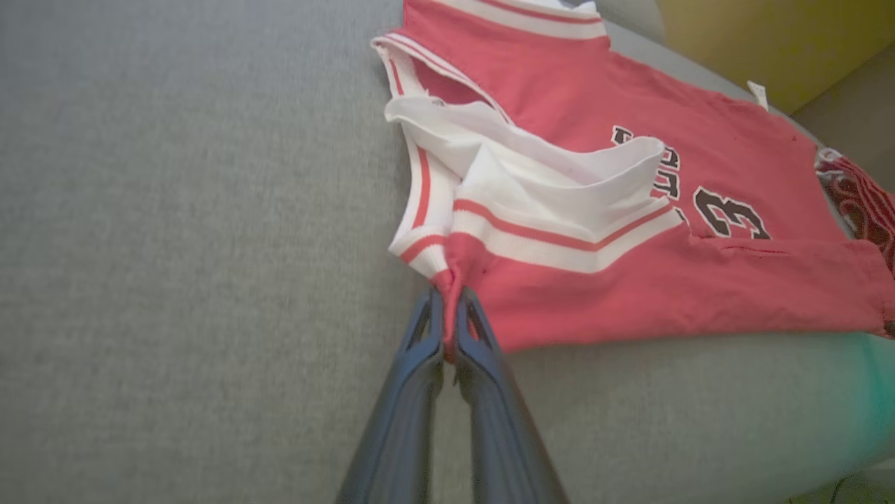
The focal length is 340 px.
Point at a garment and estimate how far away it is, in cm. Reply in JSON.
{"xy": [585, 264], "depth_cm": 14.9}
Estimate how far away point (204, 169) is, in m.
0.133
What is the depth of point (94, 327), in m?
0.104
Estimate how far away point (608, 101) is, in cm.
24.3
